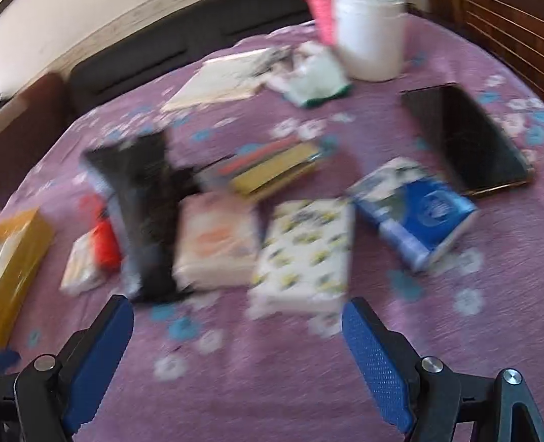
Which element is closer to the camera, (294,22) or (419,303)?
(419,303)

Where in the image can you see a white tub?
(369, 32)

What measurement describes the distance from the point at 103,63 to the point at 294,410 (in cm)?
180.9

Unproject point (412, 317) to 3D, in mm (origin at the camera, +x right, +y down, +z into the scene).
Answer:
(81, 54, 158)

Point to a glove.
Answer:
(313,82)

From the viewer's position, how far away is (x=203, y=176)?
25.0cm

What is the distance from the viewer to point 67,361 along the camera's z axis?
66mm

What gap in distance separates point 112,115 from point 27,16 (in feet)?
5.58

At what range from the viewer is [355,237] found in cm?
20.7

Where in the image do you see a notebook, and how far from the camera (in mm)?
(221, 77), 493 mm

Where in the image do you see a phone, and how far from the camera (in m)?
(465, 138), 0.224 m

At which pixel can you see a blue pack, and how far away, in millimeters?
[414, 214], 174 millimeters

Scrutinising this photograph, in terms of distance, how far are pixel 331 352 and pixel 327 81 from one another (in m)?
0.28

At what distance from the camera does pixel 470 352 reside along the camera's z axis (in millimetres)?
132

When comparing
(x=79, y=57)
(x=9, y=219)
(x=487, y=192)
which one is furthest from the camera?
(x=79, y=57)

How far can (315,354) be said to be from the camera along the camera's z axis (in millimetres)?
162

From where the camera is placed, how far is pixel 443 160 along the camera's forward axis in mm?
220

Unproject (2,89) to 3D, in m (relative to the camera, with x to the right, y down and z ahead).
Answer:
(-1.989, -0.999, 1.518)

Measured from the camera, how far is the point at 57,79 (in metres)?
1.49

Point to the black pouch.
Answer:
(140, 199)

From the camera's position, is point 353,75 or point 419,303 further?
point 353,75

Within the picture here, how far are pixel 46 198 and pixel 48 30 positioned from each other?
1.78 m

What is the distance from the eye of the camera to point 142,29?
4.418 feet
